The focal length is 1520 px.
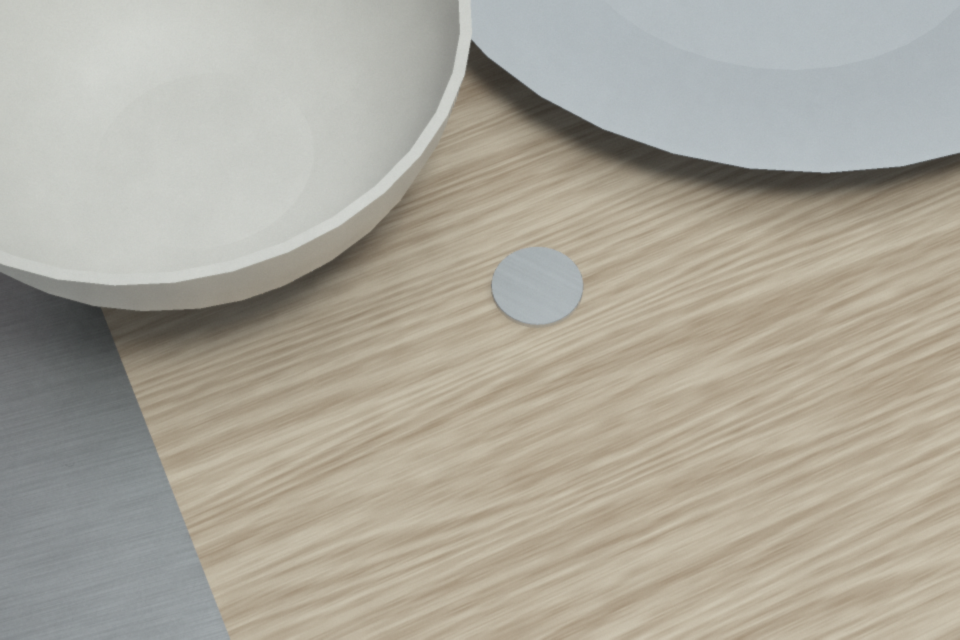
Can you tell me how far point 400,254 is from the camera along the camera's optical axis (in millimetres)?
421

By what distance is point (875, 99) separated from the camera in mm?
432

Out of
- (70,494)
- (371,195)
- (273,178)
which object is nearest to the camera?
(371,195)

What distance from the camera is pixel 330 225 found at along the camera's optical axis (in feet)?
1.164

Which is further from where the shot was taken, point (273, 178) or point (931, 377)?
point (273, 178)

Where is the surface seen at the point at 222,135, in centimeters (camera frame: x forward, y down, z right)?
(43.9, -5.3, -7.5)

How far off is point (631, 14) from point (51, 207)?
0.180 metres

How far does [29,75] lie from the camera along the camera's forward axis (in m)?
0.435

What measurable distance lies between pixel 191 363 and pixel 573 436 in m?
0.104

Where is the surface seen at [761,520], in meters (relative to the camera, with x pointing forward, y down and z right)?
(0.378, 0.050, 0.070)

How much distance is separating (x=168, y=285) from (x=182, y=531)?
6.9 centimetres

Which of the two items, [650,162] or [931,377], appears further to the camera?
[650,162]

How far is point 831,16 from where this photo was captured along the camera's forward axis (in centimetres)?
45.8

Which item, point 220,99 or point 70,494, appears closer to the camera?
point 70,494

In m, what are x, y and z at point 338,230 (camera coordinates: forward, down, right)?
(0.357, -0.021, -0.033)

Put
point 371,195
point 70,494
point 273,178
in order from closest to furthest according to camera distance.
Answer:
point 371,195 → point 70,494 → point 273,178

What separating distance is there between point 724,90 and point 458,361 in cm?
11.4

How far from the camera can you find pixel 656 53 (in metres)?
0.448

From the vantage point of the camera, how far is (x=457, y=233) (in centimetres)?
42.5

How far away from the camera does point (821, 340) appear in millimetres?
405

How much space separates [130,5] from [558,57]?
0.128m

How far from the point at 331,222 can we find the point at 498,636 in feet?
0.350

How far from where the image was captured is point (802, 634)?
14.30 inches
